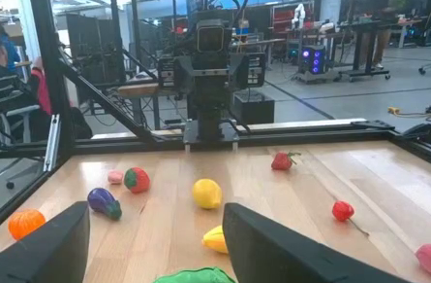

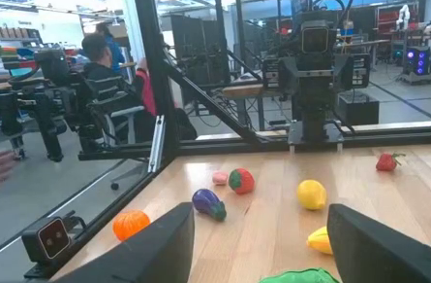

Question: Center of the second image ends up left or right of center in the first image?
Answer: Left

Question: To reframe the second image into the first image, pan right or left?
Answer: Right

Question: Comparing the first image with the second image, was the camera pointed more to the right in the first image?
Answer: Yes

